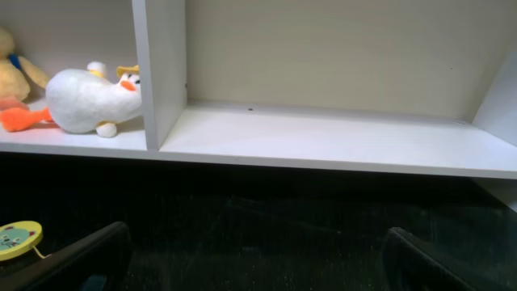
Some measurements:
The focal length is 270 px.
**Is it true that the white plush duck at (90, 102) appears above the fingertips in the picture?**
Yes

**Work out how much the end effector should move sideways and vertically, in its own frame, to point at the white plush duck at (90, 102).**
Left: 0.20m, down: 0.03m

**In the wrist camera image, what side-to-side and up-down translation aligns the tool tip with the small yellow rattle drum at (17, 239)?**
Left: 0.27m, down: 0.16m

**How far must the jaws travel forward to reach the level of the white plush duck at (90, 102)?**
~0.22m

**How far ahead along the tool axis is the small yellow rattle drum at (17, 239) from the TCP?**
~0.13m

